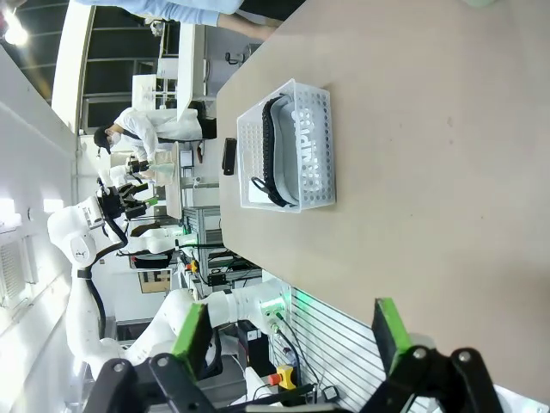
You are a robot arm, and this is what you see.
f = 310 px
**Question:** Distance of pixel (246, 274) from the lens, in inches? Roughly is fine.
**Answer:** The camera is 104 in from pixel (246, 274).

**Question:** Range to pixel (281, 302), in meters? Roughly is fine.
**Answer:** Around 1.00 m.

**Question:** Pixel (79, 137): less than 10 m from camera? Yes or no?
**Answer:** yes

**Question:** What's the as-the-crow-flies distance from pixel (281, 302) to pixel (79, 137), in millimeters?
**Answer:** I'd say 6341 mm.

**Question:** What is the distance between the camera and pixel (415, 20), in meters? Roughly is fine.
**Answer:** I'd say 0.31 m.

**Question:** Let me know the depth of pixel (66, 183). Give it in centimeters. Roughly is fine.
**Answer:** 476 cm.

